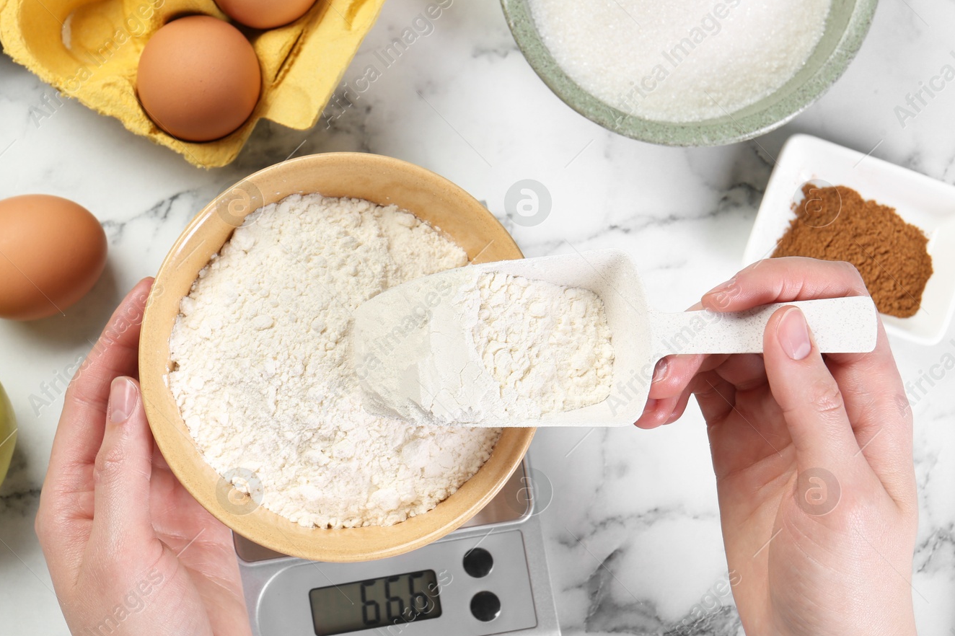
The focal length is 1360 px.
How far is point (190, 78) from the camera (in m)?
0.505
